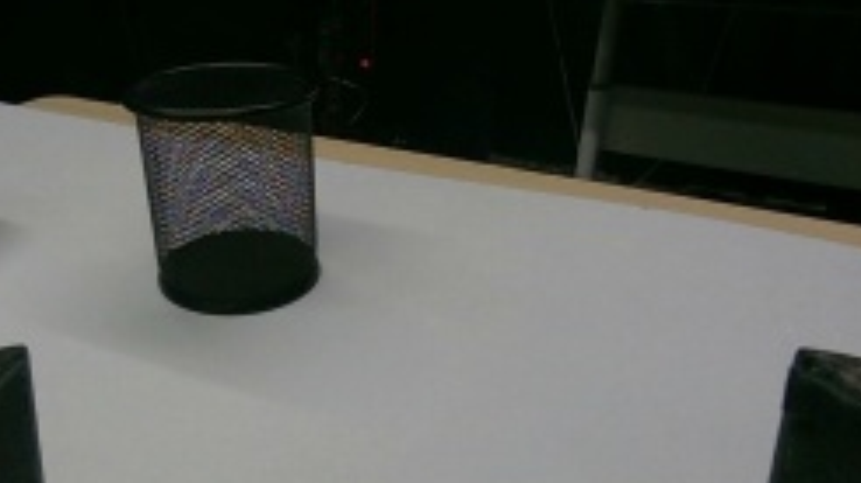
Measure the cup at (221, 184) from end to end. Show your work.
Physical size ≈ 12.3 cm
Edges: (219, 64), (224, 312)
Apparent size = sqrt((224 - 219)^2 + (312 - 64)^2) = 248 px
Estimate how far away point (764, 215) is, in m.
0.49
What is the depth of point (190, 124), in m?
0.32
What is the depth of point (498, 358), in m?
0.33
